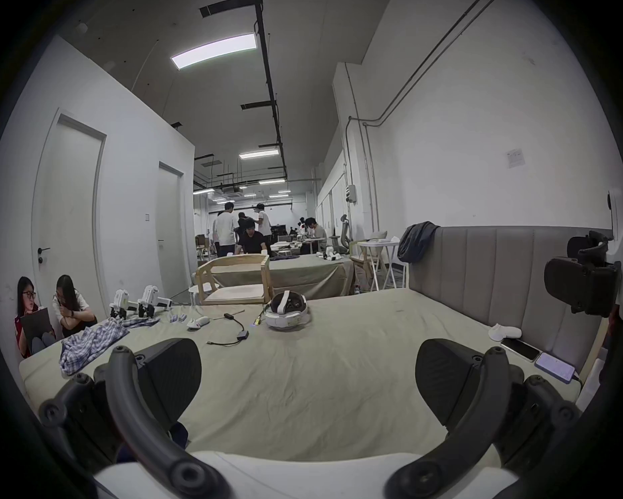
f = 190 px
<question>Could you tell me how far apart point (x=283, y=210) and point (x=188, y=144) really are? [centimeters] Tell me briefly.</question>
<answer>Looks like 455 cm.</answer>
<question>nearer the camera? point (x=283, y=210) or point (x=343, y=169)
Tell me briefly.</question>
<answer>Point (x=343, y=169), I think.</answer>
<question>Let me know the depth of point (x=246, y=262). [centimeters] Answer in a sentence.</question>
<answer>It's roughly 170 cm from the lens.</answer>
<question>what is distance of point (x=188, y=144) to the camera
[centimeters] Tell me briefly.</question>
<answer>312 cm.</answer>
